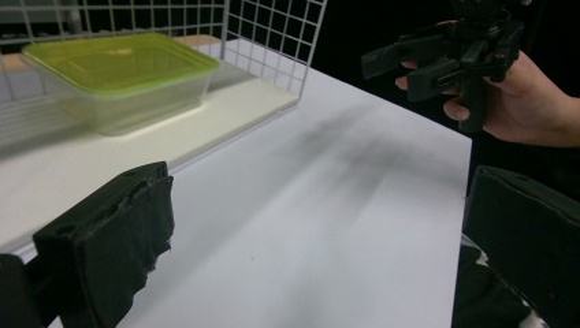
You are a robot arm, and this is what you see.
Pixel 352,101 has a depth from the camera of 0.519 metres.
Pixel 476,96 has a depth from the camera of 0.298 metres.
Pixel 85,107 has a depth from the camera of 0.251 metres.
